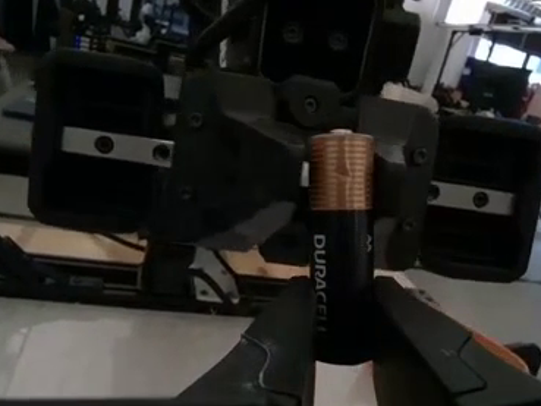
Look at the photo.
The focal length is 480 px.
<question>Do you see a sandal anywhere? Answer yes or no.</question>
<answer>No.</answer>
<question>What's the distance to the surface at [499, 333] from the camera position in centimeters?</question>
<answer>Around 239 cm.</answer>
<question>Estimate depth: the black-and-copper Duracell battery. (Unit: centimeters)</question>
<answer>Around 9 cm.</answer>
